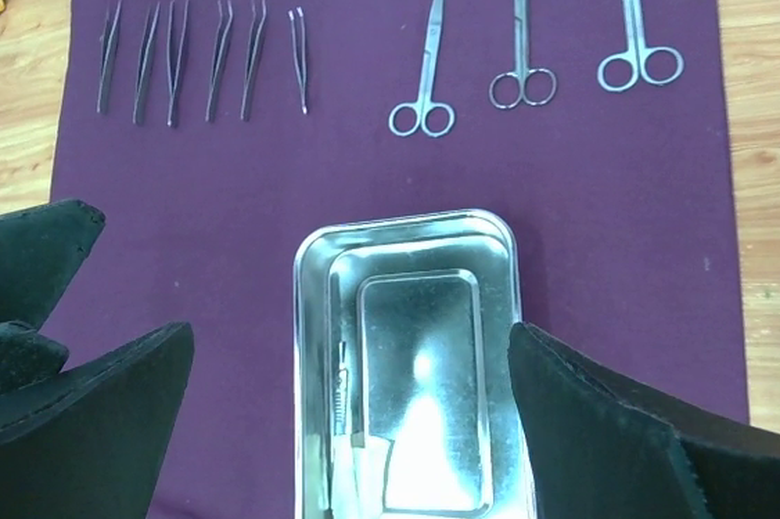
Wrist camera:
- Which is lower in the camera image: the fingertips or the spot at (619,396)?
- The spot at (619,396).
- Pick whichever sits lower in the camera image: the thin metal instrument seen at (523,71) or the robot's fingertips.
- The robot's fingertips.
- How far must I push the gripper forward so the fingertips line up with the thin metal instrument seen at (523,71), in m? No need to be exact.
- About 0.29 meters.
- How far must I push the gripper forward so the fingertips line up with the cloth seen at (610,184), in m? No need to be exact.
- About 0.20 meters.
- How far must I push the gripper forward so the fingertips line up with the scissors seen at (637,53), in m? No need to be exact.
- About 0.28 meters.
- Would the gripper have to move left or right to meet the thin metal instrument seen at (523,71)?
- Right.
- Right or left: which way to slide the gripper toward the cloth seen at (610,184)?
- Right.
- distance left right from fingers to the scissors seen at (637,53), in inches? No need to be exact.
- 8 inches to the right.
